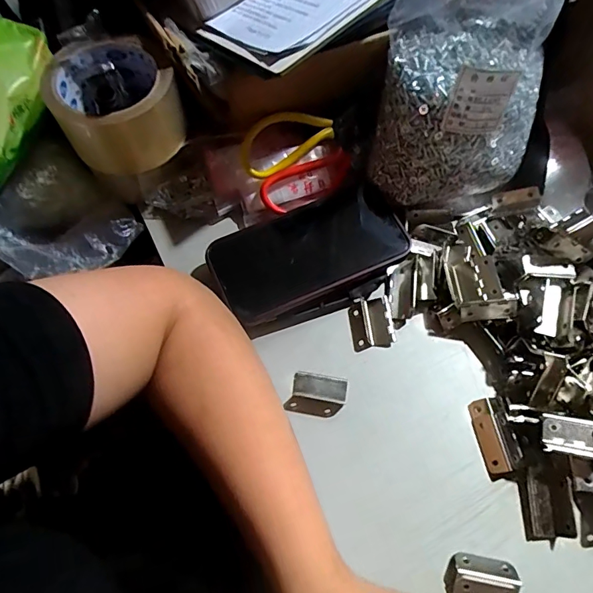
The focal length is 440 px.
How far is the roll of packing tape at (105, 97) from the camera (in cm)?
35.2
